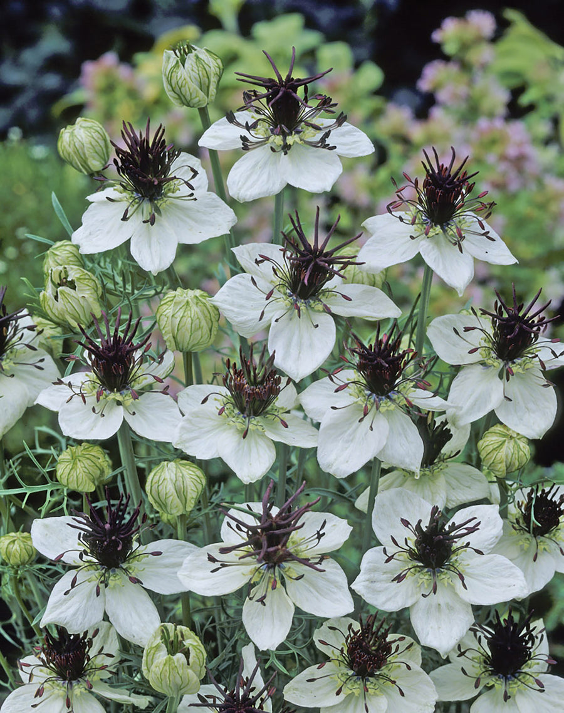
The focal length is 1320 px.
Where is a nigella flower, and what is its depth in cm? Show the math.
Location: (297, 296)
Edges: (219, 292), (400, 311)
Size in the image = sqrt((400 - 219)**2 + (311 - 292)**2) = 182 px
True size ~ 4.5 cm
Depth = focal length * true size / size in the image = 1320 * 4.5 / 182 = 32.6 cm
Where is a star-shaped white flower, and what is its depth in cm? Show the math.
Location: (436, 565)
Edges: (373, 527), (522, 597)
Size in the image = sqrt((522 - 373)**2 + (597 - 527)**2) = 165 px
True size ~ 4.0 cm
Depth = focal length * true size / size in the image = 1320 * 4.0 / 165 = 32.0 cm
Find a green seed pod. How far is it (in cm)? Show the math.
Location: (173, 660)
Edges: (168, 623), (179, 695)
Size in the image = sqrt((179 - 168)**2 + (695 - 623)**2) = 73 px
True size ~ 1.7 cm
Depth = focal length * true size / size in the image = 1320 * 1.7 / 73 = 30.7 cm
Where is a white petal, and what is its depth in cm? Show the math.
Location: (301, 342)
Edges: (279, 368), (324, 313)
Size in the image = sqrt((324 - 279)**2 + (368 - 313)**2) = 71 px
True size ~ 1.8 cm
Depth = focal length * true size / size in the image = 1320 * 1.8 / 71 = 33.5 cm
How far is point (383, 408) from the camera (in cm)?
32.5
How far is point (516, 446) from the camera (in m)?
0.33
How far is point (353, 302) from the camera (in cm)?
33.2
